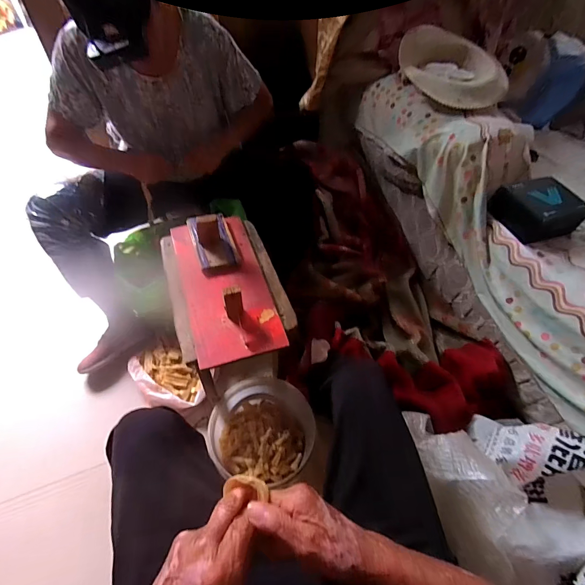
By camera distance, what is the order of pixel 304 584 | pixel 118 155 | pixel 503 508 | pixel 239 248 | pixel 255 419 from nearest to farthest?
pixel 304 584 < pixel 503 508 < pixel 239 248 < pixel 255 419 < pixel 118 155

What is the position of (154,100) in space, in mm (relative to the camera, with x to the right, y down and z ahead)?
(-346, -483, 848)

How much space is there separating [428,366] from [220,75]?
0.963m

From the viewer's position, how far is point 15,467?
88.3 centimetres

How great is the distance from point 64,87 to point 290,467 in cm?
105.9

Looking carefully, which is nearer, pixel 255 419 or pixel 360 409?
pixel 360 409

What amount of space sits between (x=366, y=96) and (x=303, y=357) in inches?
36.45

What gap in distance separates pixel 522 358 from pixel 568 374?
10.7 centimetres

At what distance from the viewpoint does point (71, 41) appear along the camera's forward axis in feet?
2.502

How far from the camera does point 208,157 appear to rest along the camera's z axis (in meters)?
1.070

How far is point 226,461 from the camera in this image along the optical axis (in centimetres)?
79.1

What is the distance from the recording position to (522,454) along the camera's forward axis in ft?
2.068

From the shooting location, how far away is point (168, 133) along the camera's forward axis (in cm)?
93.2

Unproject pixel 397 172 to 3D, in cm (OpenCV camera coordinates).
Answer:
(36.0, -41.2, 115.7)

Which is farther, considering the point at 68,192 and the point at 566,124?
the point at 566,124

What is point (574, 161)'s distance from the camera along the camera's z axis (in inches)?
50.29

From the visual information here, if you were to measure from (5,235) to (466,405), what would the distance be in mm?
1971

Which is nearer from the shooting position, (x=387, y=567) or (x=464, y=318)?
(x=387, y=567)

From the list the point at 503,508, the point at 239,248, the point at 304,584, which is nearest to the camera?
the point at 304,584

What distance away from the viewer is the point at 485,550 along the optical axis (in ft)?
1.924

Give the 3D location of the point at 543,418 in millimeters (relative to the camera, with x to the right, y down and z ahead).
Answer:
(657, 329, 885)

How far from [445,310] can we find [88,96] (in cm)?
120.3

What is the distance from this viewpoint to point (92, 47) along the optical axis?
582 mm
